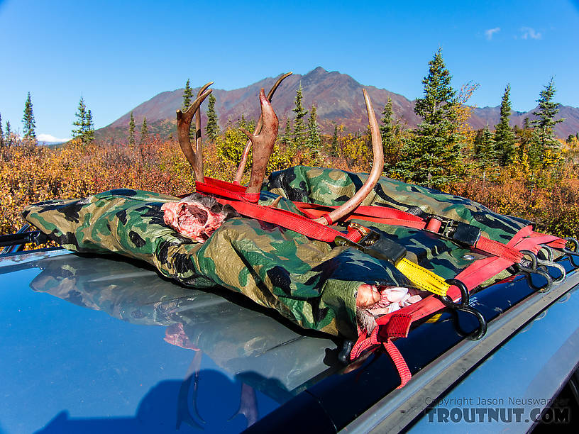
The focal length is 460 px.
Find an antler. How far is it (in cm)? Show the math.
Position in the image: (372, 173)
Edges: (337, 220), (367, 92)
Size in the image = √((367 − 337)² + (220 − 92)²) = 131 px
Actual size ≈ 34.5 cm
Depth = focal length × actual size / size in the image = 460 × 34.5 / 131 = 121.1 cm
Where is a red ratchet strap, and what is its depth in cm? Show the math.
Position in the image: (409, 223)
Edges: (294, 202), (521, 253)
Size in the image = √((521 − 294)² + (253 − 202)²) = 233 px
Actual size ≈ 57.3 cm
Depth = focal length × actual size / size in the image = 460 × 57.3 / 233 = 113.1 cm
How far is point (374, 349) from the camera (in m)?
0.590
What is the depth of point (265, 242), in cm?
76.8
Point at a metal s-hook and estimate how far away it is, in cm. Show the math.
Position in the image: (465, 308)
Edges: (448, 279), (482, 335)
Size in the image = √((482 − 448)² + (335 − 279)²) = 66 px
Actual size ≈ 9.4 cm
Depth = focal length × actual size / size in the image = 460 × 9.4 / 66 = 65.5 cm
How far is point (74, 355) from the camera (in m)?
0.612
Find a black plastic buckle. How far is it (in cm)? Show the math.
Position in the image: (375, 246)
Edges: (335, 237), (405, 254)
Size in the image = √((405 − 335)² + (254 − 237)²) = 72 px
Actual size ≈ 12.2 cm
Depth = focal length × actual size / size in the image = 460 × 12.2 / 72 = 77.9 cm
